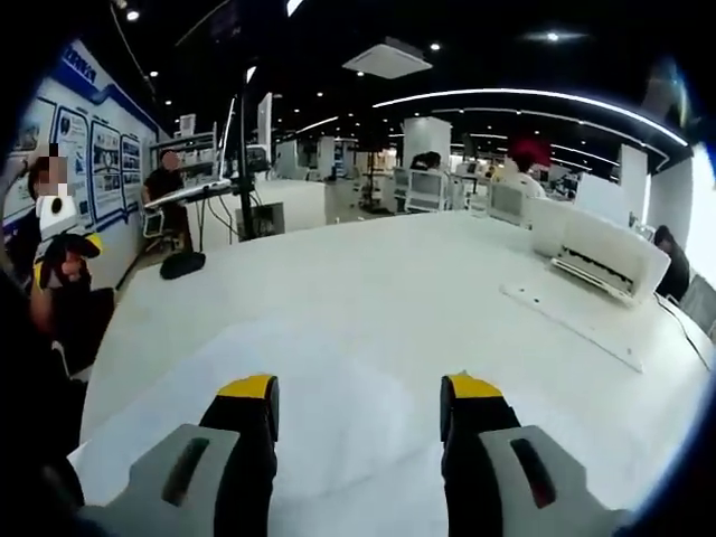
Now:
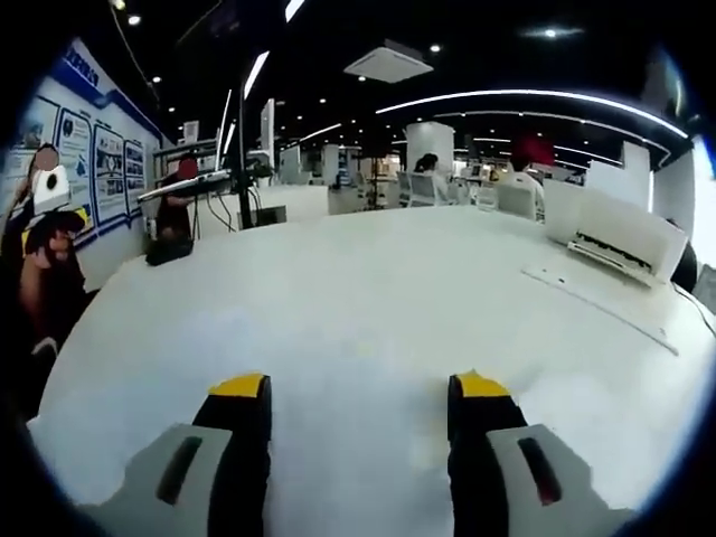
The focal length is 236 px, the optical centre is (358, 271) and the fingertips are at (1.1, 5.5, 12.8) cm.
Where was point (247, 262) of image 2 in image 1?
[255, 275]
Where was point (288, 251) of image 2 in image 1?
[291, 263]
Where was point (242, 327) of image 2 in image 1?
[251, 339]
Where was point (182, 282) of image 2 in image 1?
[195, 296]
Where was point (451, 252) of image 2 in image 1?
[441, 270]
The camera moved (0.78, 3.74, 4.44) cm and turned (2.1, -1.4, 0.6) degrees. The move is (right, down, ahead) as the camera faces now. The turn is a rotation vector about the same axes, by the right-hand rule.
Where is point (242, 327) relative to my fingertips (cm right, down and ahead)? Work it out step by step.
Match in image 1: (251, 339)
Lens distortion: too large to triangulate
Estimated depth ≈ 16.5 cm
Right of the camera ≈ -9.1 cm
Down from the camera ≈ 4.3 cm
From the fingertips = (right, down, depth) - fingertips = (-9.1, 4.3, 16.5) - (1.1, 5.5, 12.8) = (-10.2, -1.2, 3.7) cm
Is that point where the fingertips would close? no
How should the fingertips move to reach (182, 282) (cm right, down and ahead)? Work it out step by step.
Match in image 1: (195, 296)
Lens distortion: too large to triangulate
Estimated depth ≈ 23.3 cm
Right of the camera ≈ -21.8 cm
Down from the camera ≈ 1.3 cm
From the fingertips = (right, down, depth) - fingertips = (-21.8, 1.3, 23.3) - (1.1, 5.5, 12.8) = (-22.9, -4.2, 10.5) cm
Is that point where the fingertips would close? no
